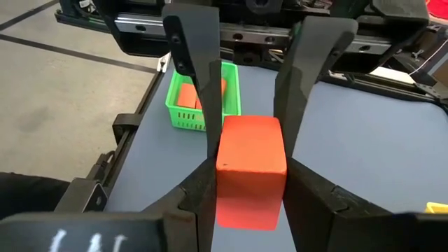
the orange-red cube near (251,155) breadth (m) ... 0.03
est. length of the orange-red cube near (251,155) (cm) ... 6
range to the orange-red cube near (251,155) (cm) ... 9
